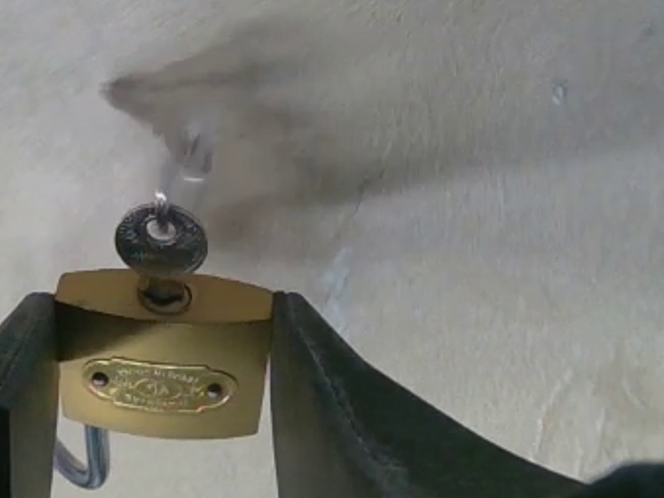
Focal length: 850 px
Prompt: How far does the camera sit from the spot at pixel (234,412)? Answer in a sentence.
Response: The camera sees the spot at pixel (234,412) at a depth of 153 mm.

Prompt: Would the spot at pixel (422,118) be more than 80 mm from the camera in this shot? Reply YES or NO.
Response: YES

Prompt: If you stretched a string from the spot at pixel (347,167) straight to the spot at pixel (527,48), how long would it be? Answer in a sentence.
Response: The spot at pixel (527,48) lies at a distance from the spot at pixel (347,167) of about 37 mm.

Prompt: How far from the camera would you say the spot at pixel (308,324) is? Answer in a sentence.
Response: The z-distance from the camera to the spot at pixel (308,324) is 127 mm.

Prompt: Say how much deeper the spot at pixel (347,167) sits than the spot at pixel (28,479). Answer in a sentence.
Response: The spot at pixel (347,167) is farther from the camera than the spot at pixel (28,479) by 61 mm.

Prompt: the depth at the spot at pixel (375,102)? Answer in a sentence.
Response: From where the picture was taken, the spot at pixel (375,102) is about 152 mm away.

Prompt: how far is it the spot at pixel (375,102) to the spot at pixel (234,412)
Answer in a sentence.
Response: The distance separating the spot at pixel (375,102) and the spot at pixel (234,412) is roughly 60 mm.

